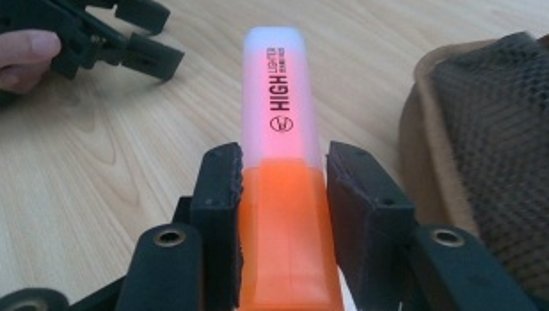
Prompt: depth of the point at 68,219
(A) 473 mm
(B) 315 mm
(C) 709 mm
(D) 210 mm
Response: D

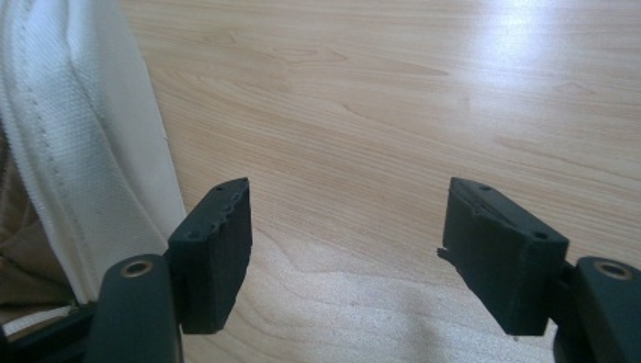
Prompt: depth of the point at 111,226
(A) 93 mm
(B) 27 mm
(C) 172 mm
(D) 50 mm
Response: A

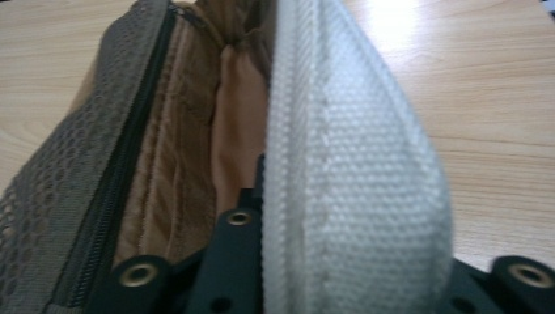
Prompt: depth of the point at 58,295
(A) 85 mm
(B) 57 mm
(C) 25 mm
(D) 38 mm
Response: A

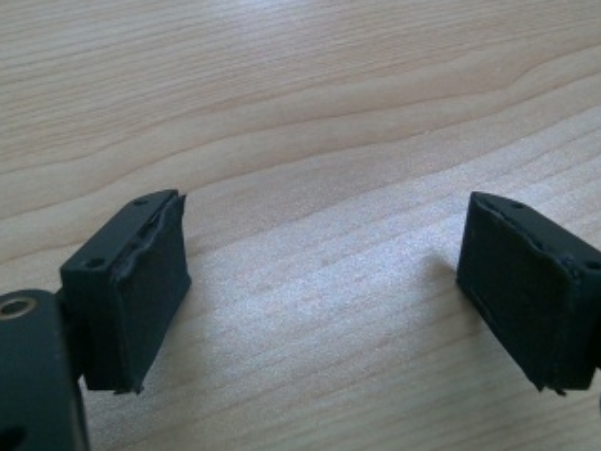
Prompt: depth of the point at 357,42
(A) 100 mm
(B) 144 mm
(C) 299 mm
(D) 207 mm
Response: B

